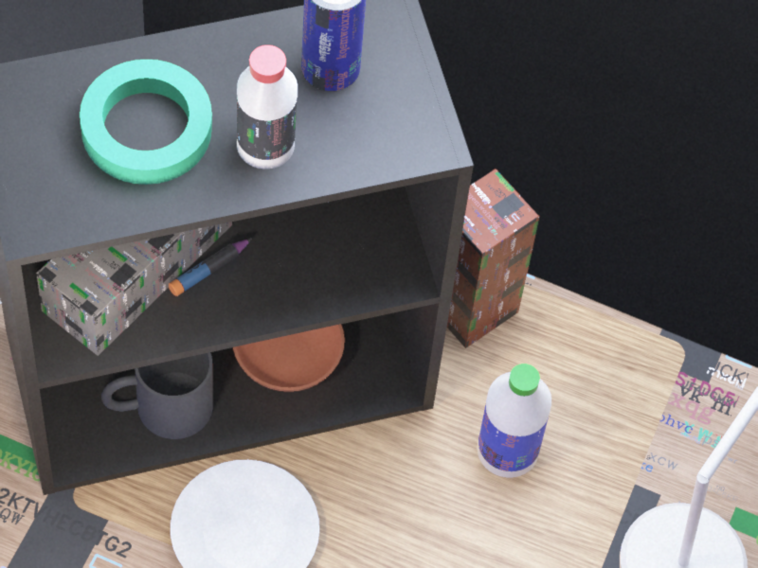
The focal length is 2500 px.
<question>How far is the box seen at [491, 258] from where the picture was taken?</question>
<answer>8.2 ft.</answer>
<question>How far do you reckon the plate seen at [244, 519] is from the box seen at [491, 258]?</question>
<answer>1.2 ft.</answer>
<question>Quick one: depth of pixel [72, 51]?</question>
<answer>7.3 ft.</answer>
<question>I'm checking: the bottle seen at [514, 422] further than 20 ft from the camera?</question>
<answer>No.</answer>
